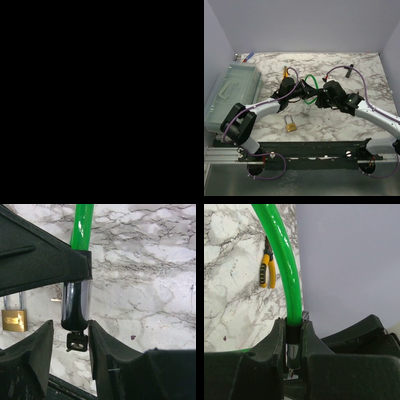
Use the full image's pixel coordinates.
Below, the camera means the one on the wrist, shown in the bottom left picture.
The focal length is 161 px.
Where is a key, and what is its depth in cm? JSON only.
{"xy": [77, 342], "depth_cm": 13.0}
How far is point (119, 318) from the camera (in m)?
0.284
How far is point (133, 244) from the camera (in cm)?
26.4
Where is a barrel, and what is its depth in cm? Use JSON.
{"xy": [75, 304], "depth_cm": 11.4}
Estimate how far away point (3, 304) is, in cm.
35.5
